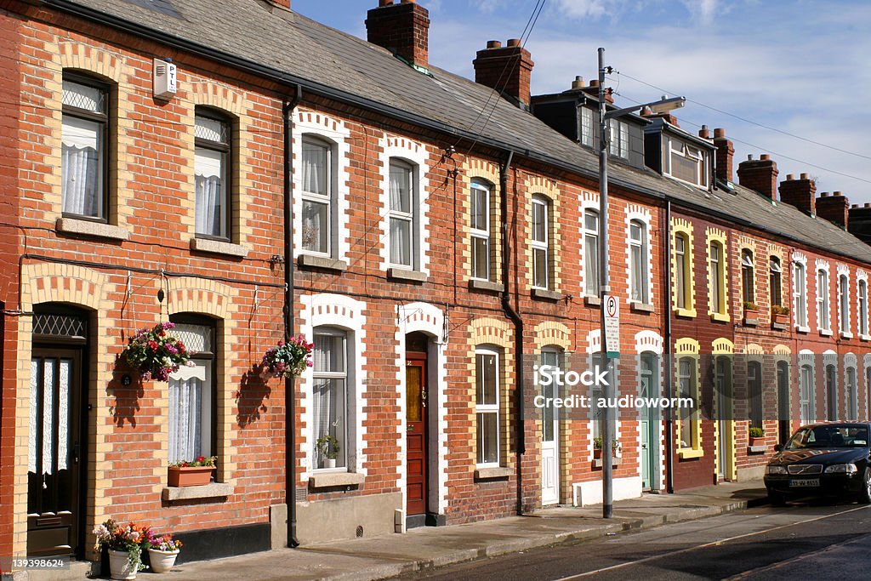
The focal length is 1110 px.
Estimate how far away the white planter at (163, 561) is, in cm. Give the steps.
Opposite edges: (148, 552), (178, 552)
Actual size ≈ 36.2 cm
Apparent size = 178 − 148 = 30 px
Depth = focal length × actual size ÷ apparent size = 1110 × 36.2 ÷ 30 = 1339.4 cm
